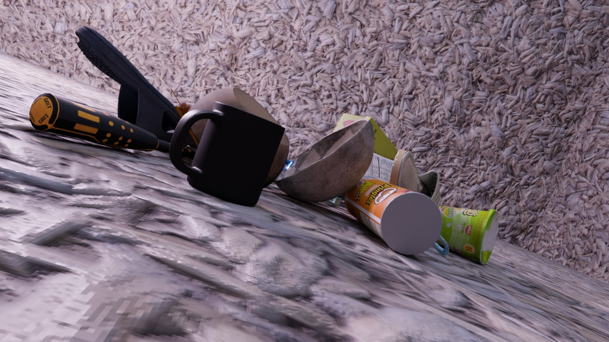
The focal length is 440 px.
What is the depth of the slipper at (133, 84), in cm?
66.7
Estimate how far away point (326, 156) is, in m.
0.65
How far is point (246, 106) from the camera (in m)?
0.61
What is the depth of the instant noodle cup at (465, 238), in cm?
79.4
